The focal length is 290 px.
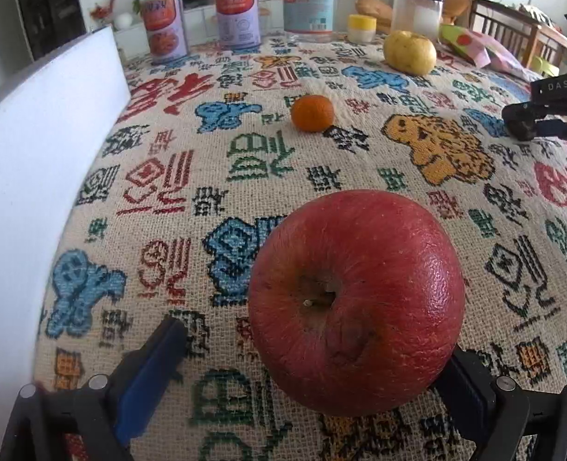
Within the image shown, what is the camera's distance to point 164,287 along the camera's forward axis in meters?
0.13

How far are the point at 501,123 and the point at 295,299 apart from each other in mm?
292

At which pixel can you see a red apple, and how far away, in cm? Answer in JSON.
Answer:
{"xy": [356, 300], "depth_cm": 6.9}

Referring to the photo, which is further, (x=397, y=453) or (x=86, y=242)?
(x=86, y=242)

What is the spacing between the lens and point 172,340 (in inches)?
3.78

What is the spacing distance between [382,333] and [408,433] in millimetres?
57

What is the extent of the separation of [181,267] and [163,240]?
22mm

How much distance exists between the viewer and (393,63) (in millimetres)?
283

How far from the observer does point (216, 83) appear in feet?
0.89

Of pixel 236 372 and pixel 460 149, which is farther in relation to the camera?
pixel 460 149

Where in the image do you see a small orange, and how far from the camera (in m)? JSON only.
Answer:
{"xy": [312, 113], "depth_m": 0.184}

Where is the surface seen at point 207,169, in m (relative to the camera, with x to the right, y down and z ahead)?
(-0.049, -0.039, 0.177)

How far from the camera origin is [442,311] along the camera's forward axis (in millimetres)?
65

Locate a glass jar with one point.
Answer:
(308, 1)

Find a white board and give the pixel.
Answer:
(15, 193)

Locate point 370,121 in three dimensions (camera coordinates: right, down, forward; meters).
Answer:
(0.067, -0.087, 0.207)

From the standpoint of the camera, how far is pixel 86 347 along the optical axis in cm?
10.5

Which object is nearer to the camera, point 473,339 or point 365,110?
point 473,339

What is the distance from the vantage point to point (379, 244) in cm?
7.2

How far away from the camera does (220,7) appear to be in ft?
0.99

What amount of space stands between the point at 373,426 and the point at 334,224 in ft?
0.25
